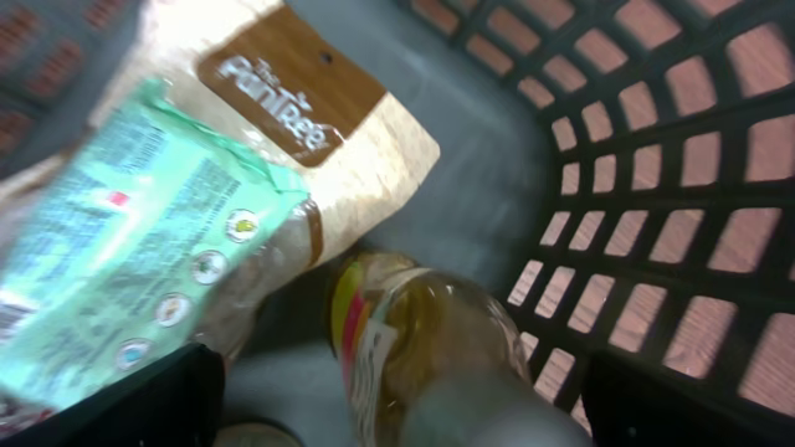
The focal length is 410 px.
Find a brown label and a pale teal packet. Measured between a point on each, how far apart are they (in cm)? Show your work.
Brown label: pixel (288, 81), depth ~ 18.6 cm
Pale teal packet: pixel (167, 203), depth ~ 14.9 cm
Gap in the image plane ~ 6.8 cm
Depth gap = 18.6 - 14.9 = 3.7 cm
Distance = sqrt(gap in the image plane**2 + depth gap**2) = sqrt(6.8**2 + 3.7**2) = 7.7 cm
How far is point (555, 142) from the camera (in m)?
0.222
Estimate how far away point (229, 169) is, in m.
0.154
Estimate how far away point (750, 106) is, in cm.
13.6
